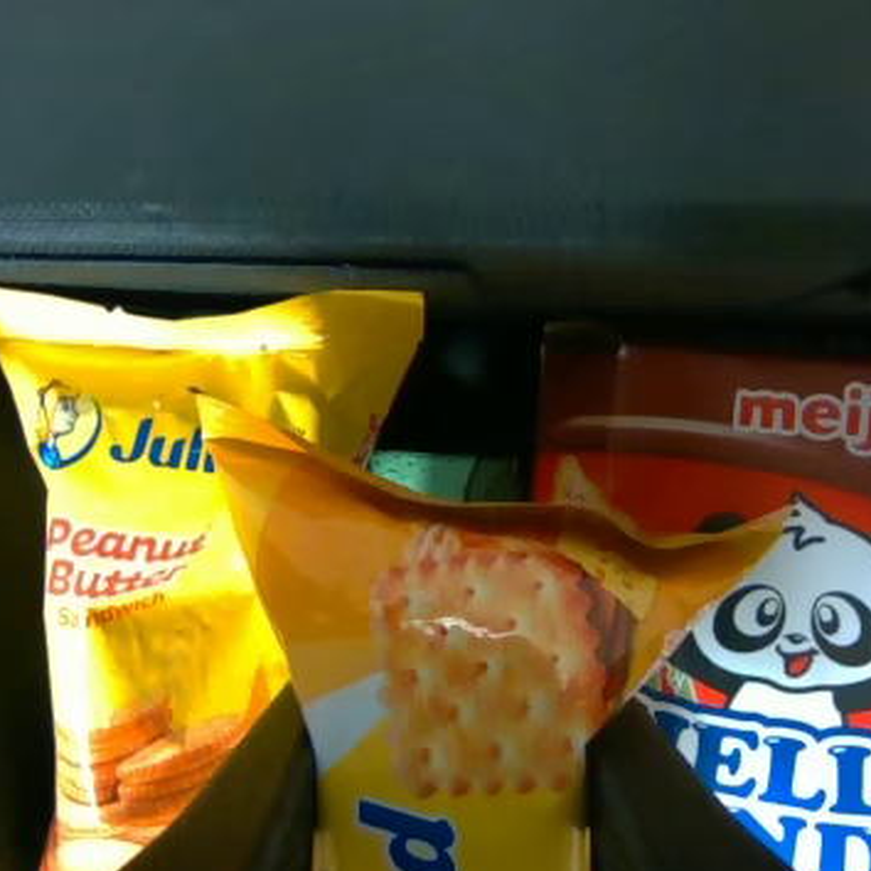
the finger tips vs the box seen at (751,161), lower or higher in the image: Lower.
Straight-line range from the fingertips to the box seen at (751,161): 7.2 cm.
